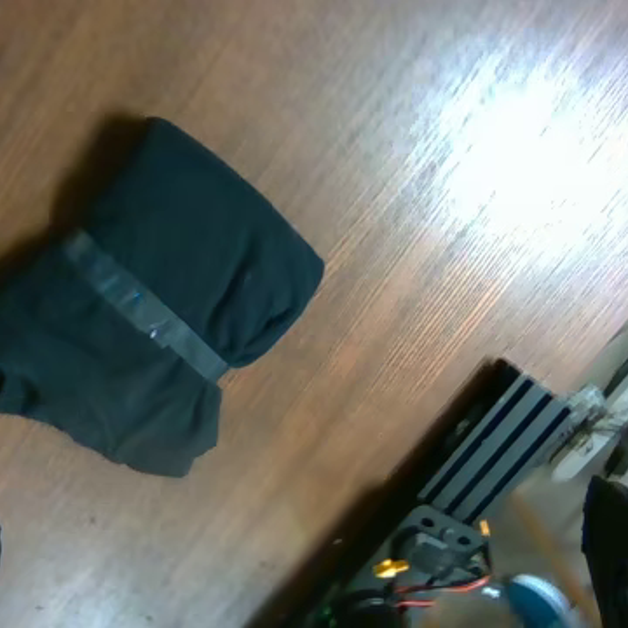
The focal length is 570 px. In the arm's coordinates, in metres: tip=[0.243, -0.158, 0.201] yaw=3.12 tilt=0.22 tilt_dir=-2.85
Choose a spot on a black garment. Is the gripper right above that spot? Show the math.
Black garment: at (185, 225)
Where the gripper would land: (188, 251)
Gap right in the picture ≈ -0.001 m
Gap up in the picture ≈ 0.011 m
Picture right, in the arm's axes = (cos(yaw), sin(yaw)) = (cos(3.12), sin(3.12)) = (-1.000, 0.022)
Picture up, in the arm's axes = (-sin(yaw), cos(yaw)) = (-0.022, -1.000)
Move = gap right × picture right + gap up × picture up = -0.001 × (-1.000, 0.022) + 0.011 × (-0.022, -1.000) = (0.001, -0.011) m
New position = tip + move = (0.243, -0.158) + (0.001, -0.011) = (0.244, -0.169) m
Distance to move = √(0.001² + (-0.011)²) = 0.011 m
Lined up (within 0.02 m)? 0.011 < 0.02, so yes
